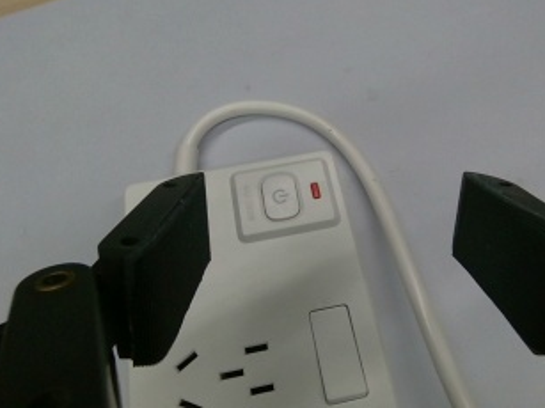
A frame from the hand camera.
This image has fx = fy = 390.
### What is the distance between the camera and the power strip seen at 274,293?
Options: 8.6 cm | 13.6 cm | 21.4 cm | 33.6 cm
13.6 cm

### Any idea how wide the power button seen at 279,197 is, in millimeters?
13 mm

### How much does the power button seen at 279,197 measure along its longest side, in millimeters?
19 mm

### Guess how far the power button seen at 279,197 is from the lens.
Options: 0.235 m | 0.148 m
0.148 m

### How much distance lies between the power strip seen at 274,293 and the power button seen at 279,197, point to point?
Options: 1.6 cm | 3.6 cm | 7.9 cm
3.6 cm

